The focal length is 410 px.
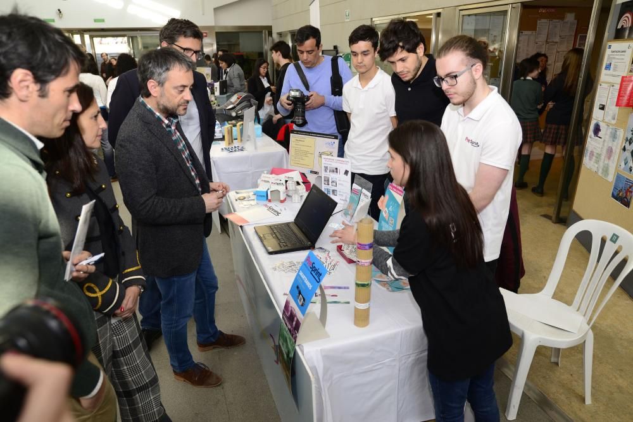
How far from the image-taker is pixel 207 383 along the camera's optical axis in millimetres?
2100

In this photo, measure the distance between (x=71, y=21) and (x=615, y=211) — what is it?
12453 millimetres

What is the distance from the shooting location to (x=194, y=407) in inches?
79.2

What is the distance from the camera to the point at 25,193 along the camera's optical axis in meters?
0.72

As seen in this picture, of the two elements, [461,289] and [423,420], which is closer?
[461,289]

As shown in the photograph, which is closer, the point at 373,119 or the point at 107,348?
the point at 107,348

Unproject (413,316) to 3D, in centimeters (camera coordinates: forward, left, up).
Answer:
(145, -34, -37)

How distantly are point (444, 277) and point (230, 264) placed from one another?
2.48 metres

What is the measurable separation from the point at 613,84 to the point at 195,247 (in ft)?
10.6

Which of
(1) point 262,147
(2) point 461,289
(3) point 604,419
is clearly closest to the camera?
(2) point 461,289

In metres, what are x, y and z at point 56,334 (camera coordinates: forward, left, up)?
(0.41, 0.26, -0.12)

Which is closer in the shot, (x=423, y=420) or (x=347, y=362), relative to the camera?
(x=347, y=362)

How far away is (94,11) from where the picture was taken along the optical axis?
10672mm

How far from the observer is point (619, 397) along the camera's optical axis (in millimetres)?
2016

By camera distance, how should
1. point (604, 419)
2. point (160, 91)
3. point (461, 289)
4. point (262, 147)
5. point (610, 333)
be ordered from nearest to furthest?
point (461, 289) < point (160, 91) < point (604, 419) < point (610, 333) < point (262, 147)

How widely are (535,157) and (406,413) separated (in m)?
6.02

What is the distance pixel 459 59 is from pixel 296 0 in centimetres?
953

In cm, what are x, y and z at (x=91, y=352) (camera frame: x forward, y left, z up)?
(126, 69, -44)

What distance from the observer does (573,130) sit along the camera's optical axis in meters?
3.73

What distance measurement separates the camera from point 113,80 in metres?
4.73

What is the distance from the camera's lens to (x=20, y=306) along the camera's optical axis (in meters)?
0.43

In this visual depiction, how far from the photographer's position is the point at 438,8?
4.95 m

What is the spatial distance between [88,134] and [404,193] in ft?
3.94
